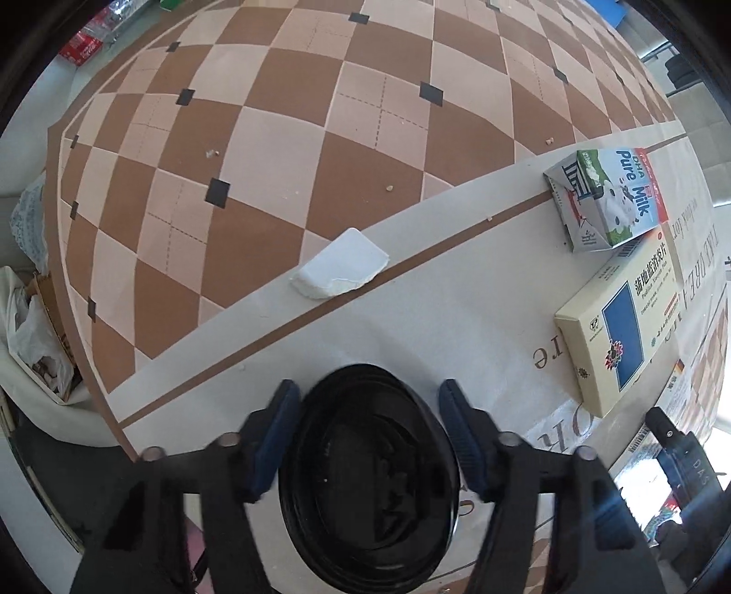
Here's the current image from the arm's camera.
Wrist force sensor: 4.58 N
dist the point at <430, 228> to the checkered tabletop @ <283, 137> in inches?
3.9
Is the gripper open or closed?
The gripper is open.
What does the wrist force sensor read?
4.58 N
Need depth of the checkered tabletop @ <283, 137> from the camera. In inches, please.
5.3
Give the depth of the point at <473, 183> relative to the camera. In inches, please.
5.6
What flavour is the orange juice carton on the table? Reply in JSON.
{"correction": "The carton is not orange juice; it is labelled Pure Milk.", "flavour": null}
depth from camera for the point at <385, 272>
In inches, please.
5.7
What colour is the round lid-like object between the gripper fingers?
It is black.
